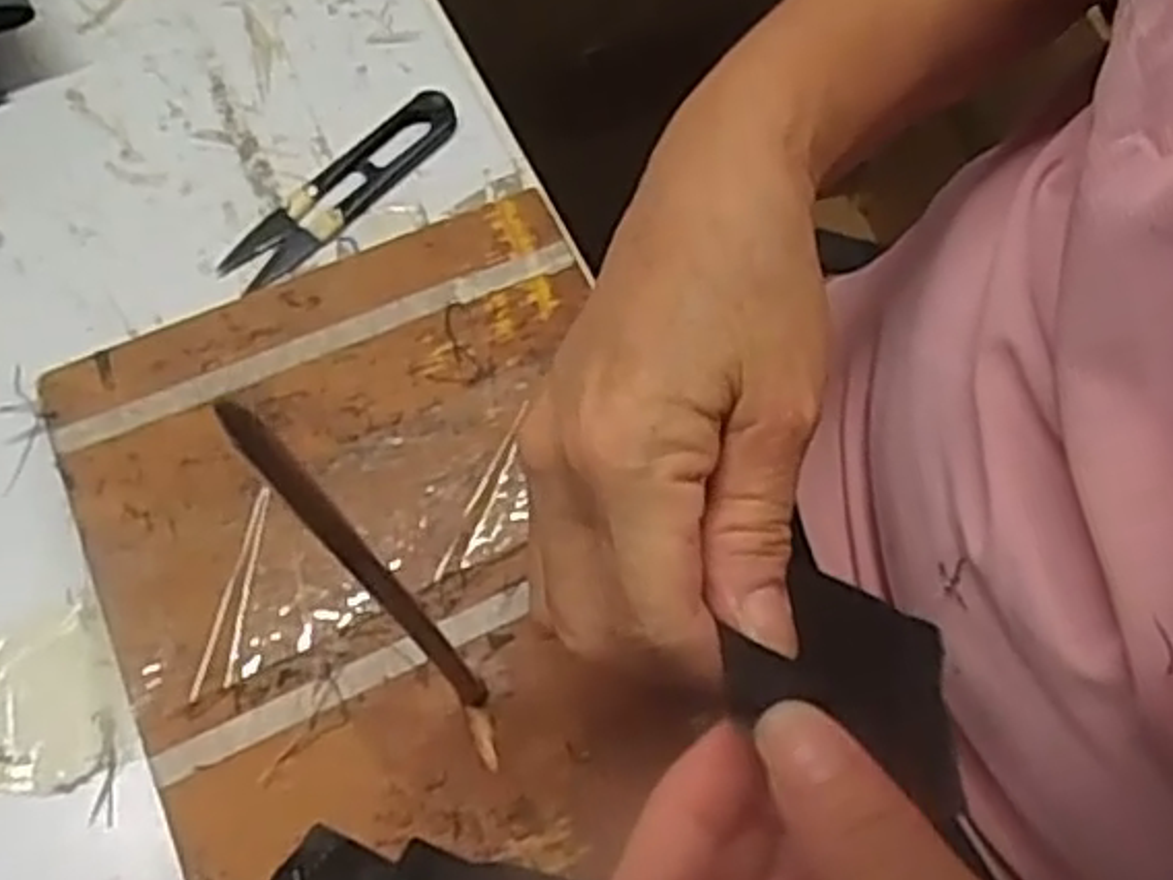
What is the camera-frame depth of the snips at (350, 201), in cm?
42.0
